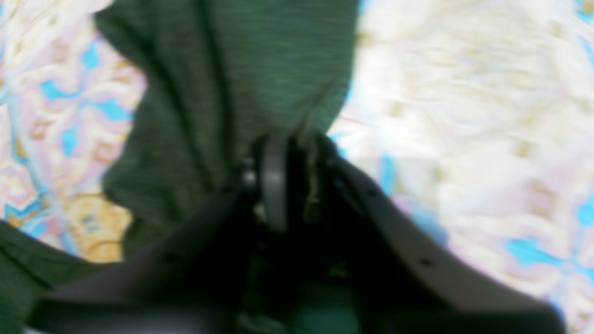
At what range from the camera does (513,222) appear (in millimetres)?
99

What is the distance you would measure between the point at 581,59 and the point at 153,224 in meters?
0.184

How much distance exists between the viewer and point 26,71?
0.434 ft

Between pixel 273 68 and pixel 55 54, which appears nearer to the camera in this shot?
pixel 273 68

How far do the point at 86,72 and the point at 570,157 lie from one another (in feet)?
0.713

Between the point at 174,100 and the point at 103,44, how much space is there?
0.054m

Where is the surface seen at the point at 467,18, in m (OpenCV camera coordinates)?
(0.066, -0.058, 0.098)

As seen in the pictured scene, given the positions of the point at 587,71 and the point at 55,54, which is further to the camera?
the point at 55,54

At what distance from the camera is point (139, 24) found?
112 mm

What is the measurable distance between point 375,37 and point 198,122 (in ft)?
0.269

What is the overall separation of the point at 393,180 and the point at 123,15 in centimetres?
14.2

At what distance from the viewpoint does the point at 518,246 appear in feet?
0.326

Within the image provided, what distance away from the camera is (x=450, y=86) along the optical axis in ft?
0.329

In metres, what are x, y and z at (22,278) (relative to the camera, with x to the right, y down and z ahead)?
(-0.138, 0.056, 0.125)

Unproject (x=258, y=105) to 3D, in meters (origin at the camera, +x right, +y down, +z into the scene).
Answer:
(-0.016, -0.025, 0.104)

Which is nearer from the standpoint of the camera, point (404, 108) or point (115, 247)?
point (404, 108)

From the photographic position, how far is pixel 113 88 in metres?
0.124

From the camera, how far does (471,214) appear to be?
0.102 metres

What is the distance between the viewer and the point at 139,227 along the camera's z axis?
11.5cm

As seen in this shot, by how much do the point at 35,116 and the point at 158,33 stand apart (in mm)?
88

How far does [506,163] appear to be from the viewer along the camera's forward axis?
0.324ft
